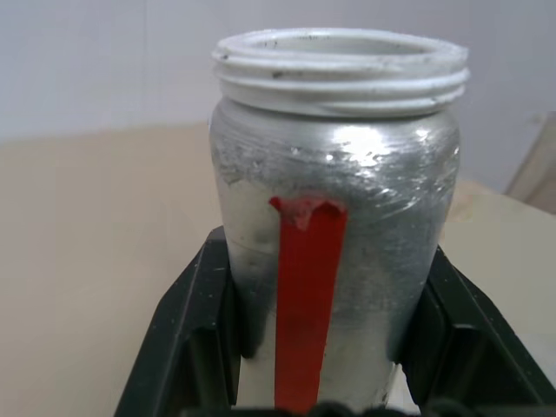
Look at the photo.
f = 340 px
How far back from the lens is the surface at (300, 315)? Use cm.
approximately 6.1 cm
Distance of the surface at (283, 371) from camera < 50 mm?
nope
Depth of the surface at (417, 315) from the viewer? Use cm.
approximately 6.7 cm
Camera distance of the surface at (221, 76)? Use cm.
approximately 5.8 cm
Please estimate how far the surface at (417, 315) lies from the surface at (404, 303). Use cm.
approximately 0.7 cm
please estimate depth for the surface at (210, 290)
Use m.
approximately 0.065 m
